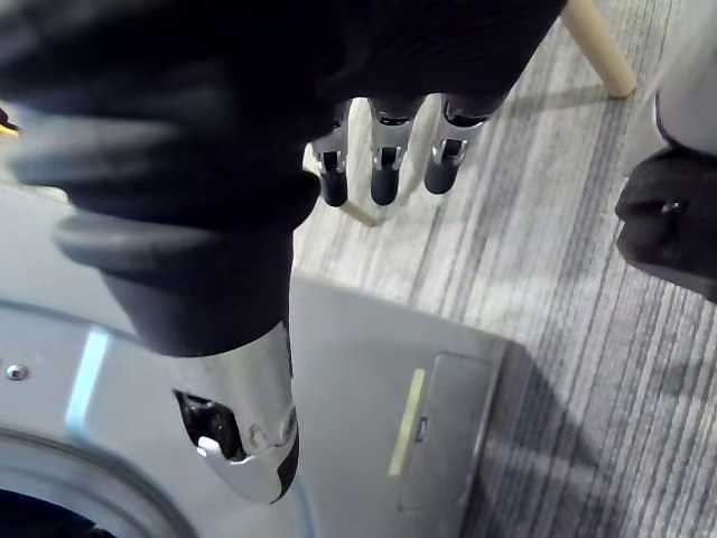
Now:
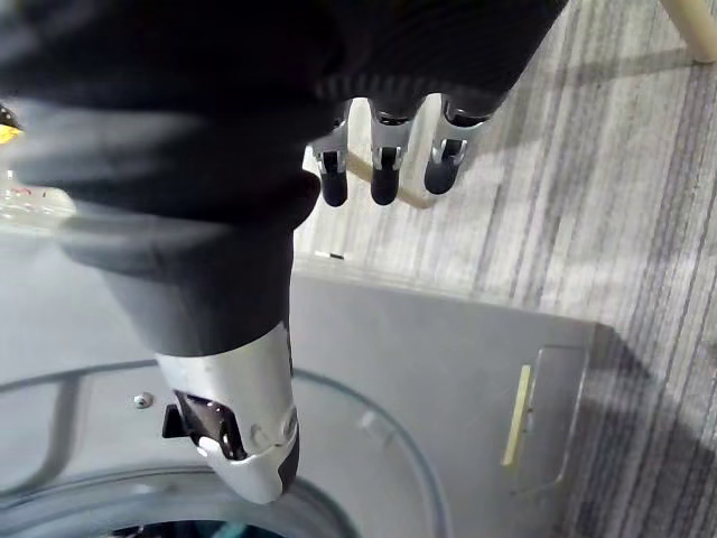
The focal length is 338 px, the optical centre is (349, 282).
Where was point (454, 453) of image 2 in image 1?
[328, 452]
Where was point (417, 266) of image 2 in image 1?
[362, 282]
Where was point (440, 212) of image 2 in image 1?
[387, 230]
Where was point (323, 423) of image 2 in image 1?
[162, 394]
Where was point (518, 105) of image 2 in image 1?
hidden
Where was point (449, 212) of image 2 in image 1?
[395, 231]
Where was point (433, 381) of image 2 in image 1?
[304, 369]
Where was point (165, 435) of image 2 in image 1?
out of view
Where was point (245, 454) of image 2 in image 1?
on the gripper
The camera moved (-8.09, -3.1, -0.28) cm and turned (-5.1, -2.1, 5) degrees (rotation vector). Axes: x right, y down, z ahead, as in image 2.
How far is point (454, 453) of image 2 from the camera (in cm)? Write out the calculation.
In image 1: (328, 452)
Lens distortion: small
Corrected for the turn = (328, 452) rotated by (5.1, 2.1, -5) degrees = (354, 416)
Parallax in x = 354 - 454 = -100 px
Pixels from centre = 354 - 349 = 5 px
Depth = (focal length * move right - pixels from centre * move ahead) / parallax = (338 * (-8.09) - 5 * (-0.28)) / (-100) = (-2734.42 - (-1.4)) / (-100) = -2733.02 / (-100) = 27.3 cm
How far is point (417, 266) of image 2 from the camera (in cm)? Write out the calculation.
In image 1: (362, 282)
Lens distortion: small
Corrected for the turn = (362, 282) rotated by (5.1, 2.1, -5) degrees = (373, 250)
Parallax in x = 373 - 417 = -44 px
Pixels from centre = 373 - 349 = 24 px
Depth = (focal length * move right - pixels from centre * move ahead) / parallax = (338 * (-8.09) - 24 * (-0.28)) / (-44) = (-2734.42 - (-6.72)) / (-44) = -2727.7 / (-44) = 62.0 cm
